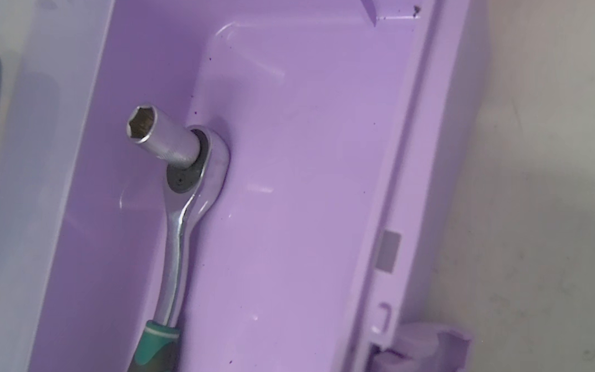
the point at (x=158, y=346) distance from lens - 169 millimeters
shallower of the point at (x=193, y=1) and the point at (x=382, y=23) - The point at (x=382, y=23)
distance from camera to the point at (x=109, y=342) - 181 millimeters
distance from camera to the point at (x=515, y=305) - 117 millimeters
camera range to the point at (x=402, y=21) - 152 millimeters
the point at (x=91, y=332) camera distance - 176 millimeters
